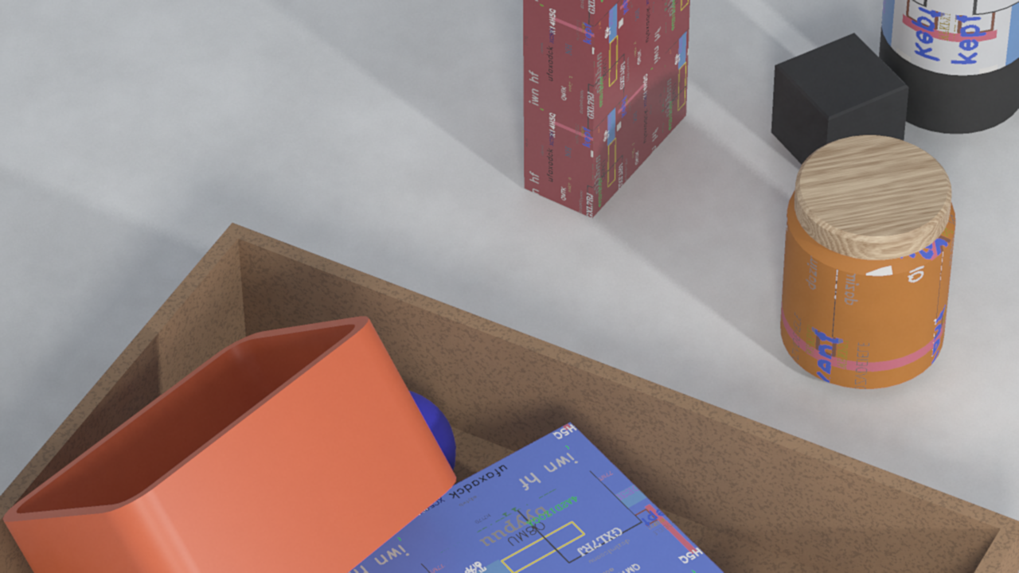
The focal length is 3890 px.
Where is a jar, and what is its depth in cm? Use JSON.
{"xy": [867, 263], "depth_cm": 178.0}
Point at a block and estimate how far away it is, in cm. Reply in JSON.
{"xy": [836, 97], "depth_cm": 191.6}
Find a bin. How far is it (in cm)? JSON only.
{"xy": [255, 477], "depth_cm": 158.9}
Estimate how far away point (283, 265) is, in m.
1.805
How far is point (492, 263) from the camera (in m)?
1.903
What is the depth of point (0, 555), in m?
1.697
